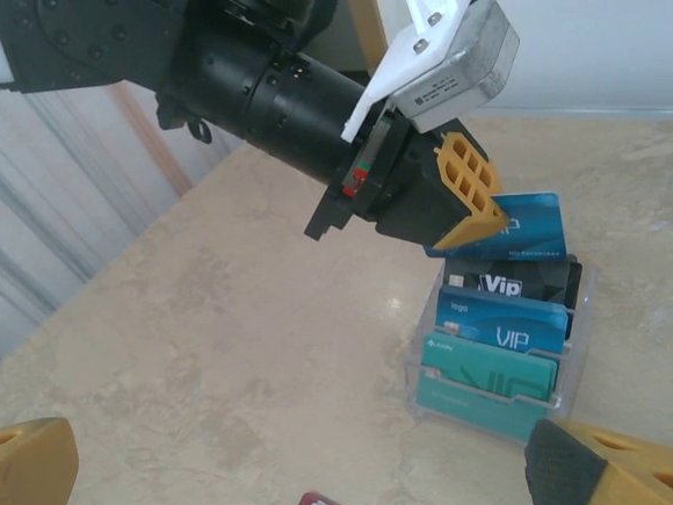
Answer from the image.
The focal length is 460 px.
Robot, how far are your fingertips from the blue credit card at [516, 324]? (Unit: centimeters) Round it. Say it as you would aloud.
twenty-seven centimetres
